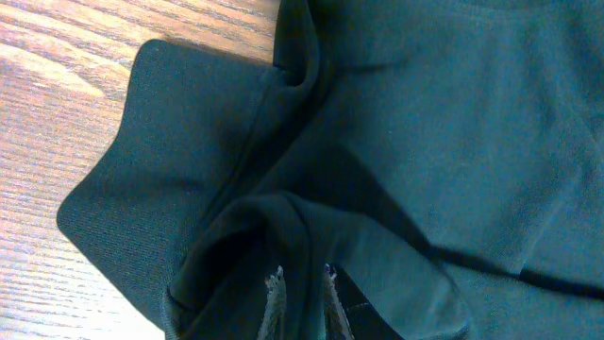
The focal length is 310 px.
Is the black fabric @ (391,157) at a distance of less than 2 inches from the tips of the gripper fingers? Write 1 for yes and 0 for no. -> 0
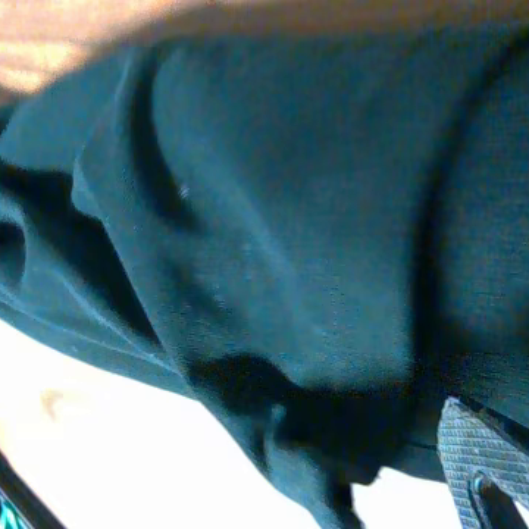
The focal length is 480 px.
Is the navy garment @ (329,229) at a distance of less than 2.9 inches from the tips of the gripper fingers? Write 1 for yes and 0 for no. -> 1
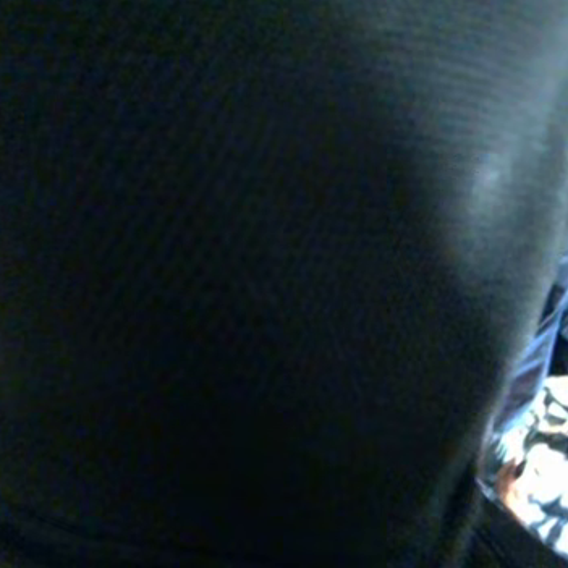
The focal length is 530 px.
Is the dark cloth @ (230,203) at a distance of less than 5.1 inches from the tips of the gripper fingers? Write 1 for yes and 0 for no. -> 1
